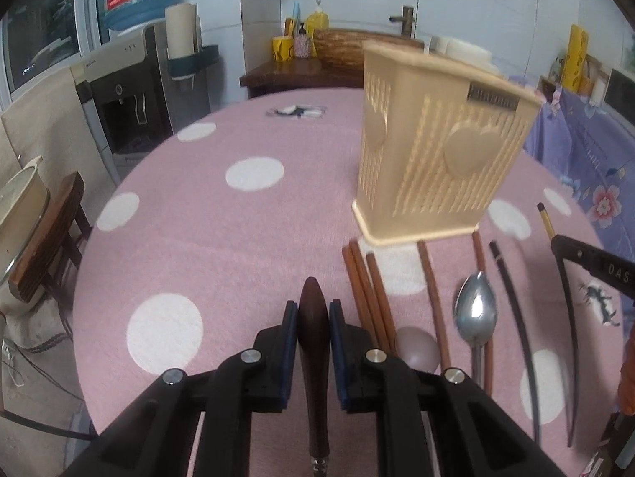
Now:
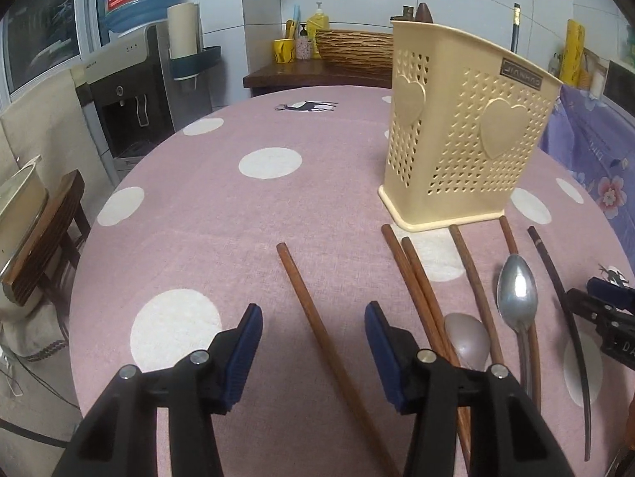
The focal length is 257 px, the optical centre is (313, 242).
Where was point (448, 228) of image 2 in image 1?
[416, 243]
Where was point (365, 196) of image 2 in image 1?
[339, 209]
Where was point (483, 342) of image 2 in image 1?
[434, 356]
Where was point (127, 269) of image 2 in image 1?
[124, 273]
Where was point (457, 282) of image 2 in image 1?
[416, 297]
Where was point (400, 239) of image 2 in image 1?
[364, 255]
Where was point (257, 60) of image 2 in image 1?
[255, 59]
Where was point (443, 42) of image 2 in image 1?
[403, 73]
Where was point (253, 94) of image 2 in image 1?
[249, 93]
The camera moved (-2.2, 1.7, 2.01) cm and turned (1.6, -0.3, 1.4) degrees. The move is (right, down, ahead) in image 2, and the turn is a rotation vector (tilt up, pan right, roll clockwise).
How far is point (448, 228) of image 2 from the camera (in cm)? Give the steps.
In image 1: (416, 243)
Lens distortion: too large to triangulate
Depth by eye ≈ 20.0 cm
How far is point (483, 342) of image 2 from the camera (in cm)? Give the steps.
In image 1: (434, 356)
Lens distortion: too large to triangulate
Depth by eye ≈ 12.9 cm
